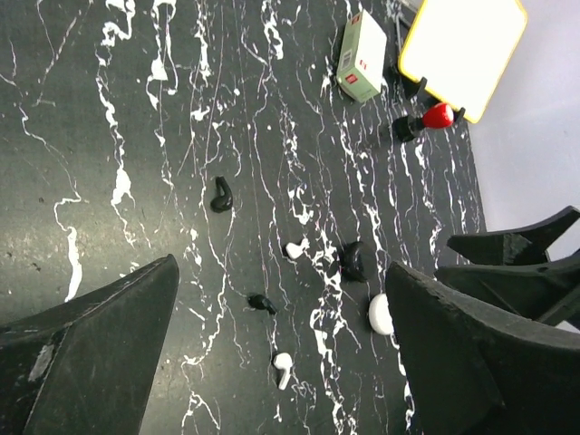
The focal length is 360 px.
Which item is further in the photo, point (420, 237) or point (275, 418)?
point (420, 237)

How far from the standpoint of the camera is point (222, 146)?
33.4 cm

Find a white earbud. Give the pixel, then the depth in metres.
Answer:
[283,367], 0.329 metres

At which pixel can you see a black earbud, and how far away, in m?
(261,304), 0.320 m

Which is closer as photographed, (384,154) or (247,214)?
(247,214)

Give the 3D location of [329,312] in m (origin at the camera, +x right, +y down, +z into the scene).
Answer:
(0.051, 0.102, 0.392)

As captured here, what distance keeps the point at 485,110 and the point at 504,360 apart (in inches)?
32.88

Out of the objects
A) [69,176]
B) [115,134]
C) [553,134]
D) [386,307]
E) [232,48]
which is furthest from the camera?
[553,134]

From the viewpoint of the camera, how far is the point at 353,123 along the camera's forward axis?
1.571ft

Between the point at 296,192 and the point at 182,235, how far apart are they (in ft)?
0.468

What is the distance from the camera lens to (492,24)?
60.6 cm

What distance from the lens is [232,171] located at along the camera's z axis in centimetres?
33.7

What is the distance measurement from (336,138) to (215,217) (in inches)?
8.29

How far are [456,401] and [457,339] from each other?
0.017 m

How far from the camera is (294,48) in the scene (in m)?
0.424

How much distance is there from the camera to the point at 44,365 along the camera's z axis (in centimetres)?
6.9

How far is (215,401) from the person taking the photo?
290 mm

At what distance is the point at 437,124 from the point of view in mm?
516

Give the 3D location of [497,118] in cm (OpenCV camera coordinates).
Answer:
(45.3, -21.6, 74.5)
